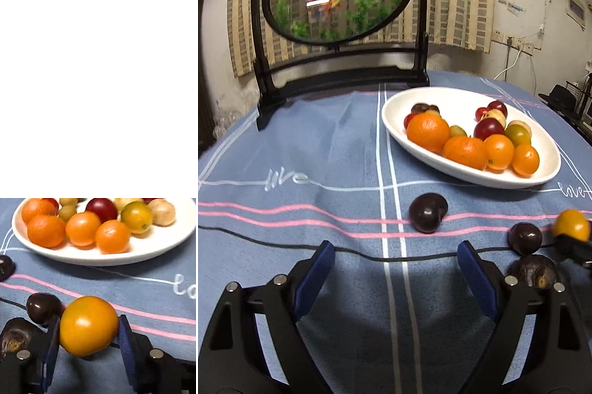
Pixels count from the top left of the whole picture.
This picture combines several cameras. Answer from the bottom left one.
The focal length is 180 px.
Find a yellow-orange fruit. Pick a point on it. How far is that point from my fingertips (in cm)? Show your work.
Where the fingertips would meet: at (91, 324), depth ≈ 12.9 cm
Yellow-orange fruit: at (88, 327), depth ≈ 10.3 cm
Ahead = object depth − fingertip depth = 10.3 − 12.9 = -2.6 cm
Right of the fingertips ≈ -0.2 cm
Down from the fingertips ≈ -0.6 cm
Straight-line distance = √(ahead² + right² + down²) = √((-2.6)² + (-0.2)² + (-0.6)²) = 2.7 cm
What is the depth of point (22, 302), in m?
0.167
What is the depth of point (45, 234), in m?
0.183
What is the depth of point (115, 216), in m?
0.205
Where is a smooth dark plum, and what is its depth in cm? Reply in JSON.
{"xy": [45, 308], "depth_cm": 13.6}
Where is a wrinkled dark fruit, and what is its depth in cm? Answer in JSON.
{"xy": [15, 338], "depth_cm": 12.0}
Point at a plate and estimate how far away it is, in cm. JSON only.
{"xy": [107, 259], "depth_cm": 14.6}
